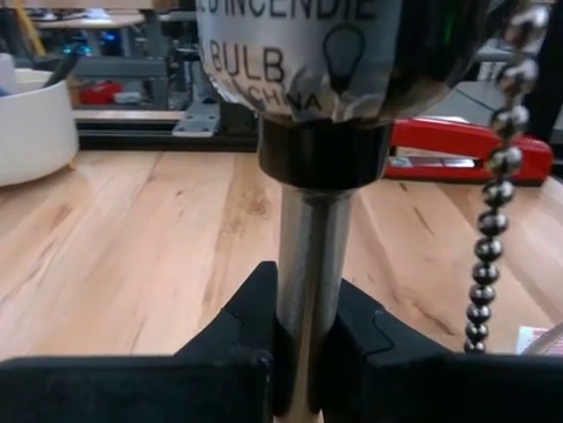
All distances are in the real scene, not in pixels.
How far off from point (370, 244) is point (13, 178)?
0.34m

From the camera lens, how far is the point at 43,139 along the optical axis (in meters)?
0.36

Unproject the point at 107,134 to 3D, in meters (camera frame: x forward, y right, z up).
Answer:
(0.490, -0.231, 0.102)

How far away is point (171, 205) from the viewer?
1.268ft

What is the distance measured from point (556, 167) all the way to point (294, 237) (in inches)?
21.11

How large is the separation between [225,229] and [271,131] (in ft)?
0.97

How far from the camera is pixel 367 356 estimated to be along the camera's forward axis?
60 millimetres

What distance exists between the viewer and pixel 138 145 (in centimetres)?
49.3

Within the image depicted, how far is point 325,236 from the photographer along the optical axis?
6.5cm

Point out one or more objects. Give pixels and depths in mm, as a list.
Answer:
- metal stem (307, 276): 67 mm

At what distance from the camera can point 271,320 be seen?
7.0 centimetres

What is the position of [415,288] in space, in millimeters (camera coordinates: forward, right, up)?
(284, 98, -56)

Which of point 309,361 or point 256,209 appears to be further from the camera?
point 256,209

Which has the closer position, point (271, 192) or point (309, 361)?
point (309, 361)

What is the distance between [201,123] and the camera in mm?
518

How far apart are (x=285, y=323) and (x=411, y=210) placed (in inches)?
13.27

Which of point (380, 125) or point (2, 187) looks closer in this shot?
point (380, 125)

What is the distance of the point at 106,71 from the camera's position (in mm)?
1933
